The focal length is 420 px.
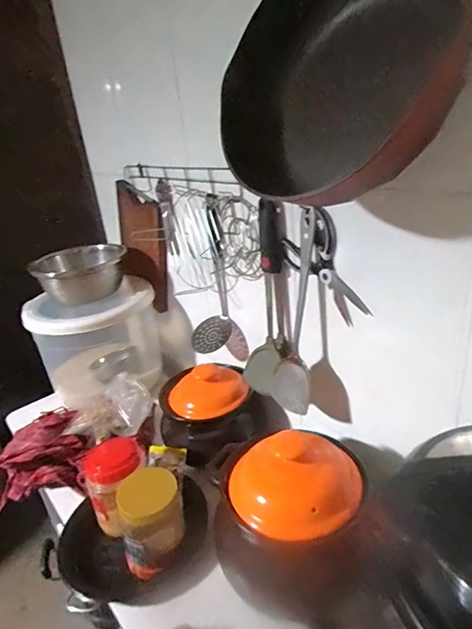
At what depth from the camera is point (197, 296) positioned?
3.866 ft

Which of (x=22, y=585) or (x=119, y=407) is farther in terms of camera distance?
(x=22, y=585)

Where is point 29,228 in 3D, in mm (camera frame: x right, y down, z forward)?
(-676, -282, 1375)

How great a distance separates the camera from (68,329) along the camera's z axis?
954mm

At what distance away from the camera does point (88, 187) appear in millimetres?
1031

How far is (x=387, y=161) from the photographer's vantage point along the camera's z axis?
1.547 feet

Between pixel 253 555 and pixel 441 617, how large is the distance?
0.393 m

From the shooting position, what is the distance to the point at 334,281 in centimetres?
65.4

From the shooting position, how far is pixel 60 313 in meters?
1.076

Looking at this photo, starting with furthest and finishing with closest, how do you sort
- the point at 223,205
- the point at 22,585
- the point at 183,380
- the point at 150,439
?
the point at 22,585, the point at 150,439, the point at 183,380, the point at 223,205

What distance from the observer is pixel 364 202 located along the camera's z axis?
0.510 m

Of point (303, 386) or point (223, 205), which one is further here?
point (223, 205)

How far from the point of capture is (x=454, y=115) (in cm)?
43.7

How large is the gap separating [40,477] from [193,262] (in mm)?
571

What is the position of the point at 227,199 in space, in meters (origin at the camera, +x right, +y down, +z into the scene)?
(-0.015, -0.222, 0.797)

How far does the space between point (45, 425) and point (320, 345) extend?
642 millimetres

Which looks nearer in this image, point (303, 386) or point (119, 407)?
point (303, 386)

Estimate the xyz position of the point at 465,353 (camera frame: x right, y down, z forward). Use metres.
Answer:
(0.359, 0.061, 0.639)

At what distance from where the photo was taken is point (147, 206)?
109.7cm

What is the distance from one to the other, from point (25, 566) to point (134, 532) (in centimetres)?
131.1

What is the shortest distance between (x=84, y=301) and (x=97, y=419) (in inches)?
11.63

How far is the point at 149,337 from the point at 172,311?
10.9 centimetres

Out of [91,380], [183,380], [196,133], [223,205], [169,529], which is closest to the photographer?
[169,529]
